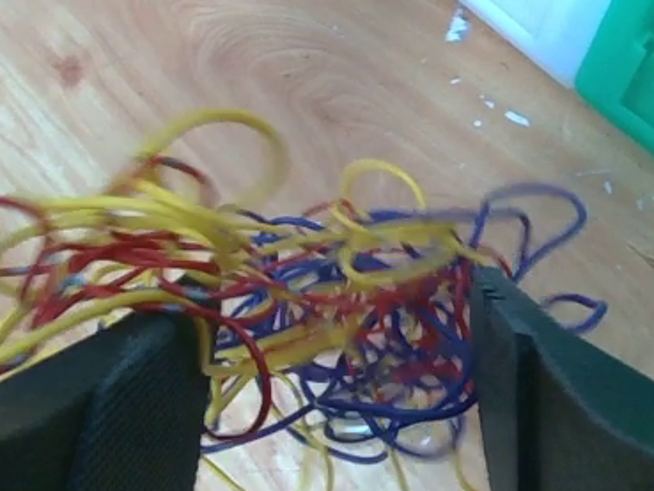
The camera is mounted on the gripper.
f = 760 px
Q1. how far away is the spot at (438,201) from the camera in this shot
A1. 255 mm.

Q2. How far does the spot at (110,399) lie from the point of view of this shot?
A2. 91 mm.

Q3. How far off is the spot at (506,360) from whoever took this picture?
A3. 113 mm.

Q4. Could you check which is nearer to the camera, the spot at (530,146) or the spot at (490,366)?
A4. The spot at (490,366).

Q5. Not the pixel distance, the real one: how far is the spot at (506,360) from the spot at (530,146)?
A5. 148 mm.

